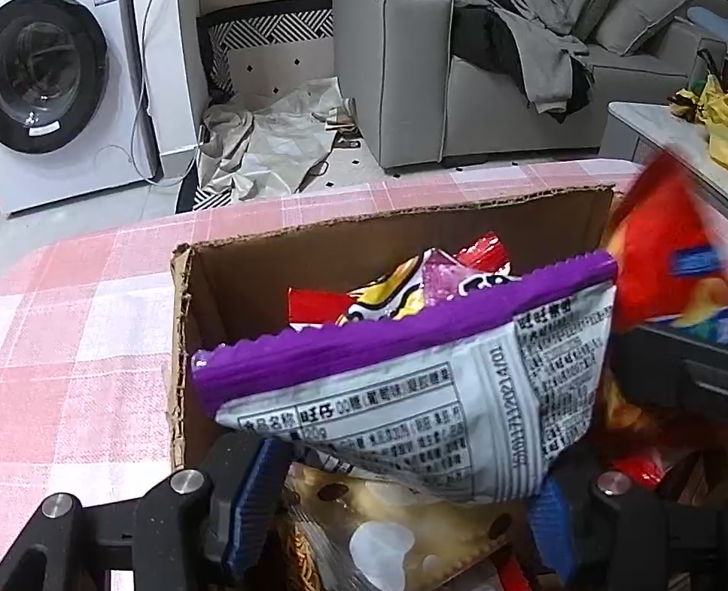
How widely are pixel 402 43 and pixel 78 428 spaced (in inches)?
63.69

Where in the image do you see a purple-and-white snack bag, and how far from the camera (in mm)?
(415,395), 80 mm

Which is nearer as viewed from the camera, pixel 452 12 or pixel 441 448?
pixel 441 448

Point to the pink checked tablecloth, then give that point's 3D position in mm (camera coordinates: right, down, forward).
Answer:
(39,372), at (-297, 73, 342)

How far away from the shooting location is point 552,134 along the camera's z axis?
187.0cm

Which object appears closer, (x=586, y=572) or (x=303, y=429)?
(x=586, y=572)

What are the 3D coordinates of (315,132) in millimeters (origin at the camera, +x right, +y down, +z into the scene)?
(-252, -805, 2187)

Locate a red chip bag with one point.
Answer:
[656, 252]

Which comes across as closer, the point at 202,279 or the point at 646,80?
the point at 202,279

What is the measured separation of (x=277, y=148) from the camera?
6.894ft

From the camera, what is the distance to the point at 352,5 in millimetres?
1748

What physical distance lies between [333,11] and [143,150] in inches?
47.69

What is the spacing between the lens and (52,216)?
5.916 feet

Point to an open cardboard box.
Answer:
[181, 342]

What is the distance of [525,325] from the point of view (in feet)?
0.259

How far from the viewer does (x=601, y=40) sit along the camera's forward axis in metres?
1.743

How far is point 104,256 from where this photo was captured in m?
0.461

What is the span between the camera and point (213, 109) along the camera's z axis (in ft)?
7.168

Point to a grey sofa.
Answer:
(415, 64)

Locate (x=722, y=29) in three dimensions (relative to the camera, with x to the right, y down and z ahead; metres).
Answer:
(2.163, -1.616, 1.821)

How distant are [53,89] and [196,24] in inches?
33.39

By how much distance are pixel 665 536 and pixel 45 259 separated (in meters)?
0.603
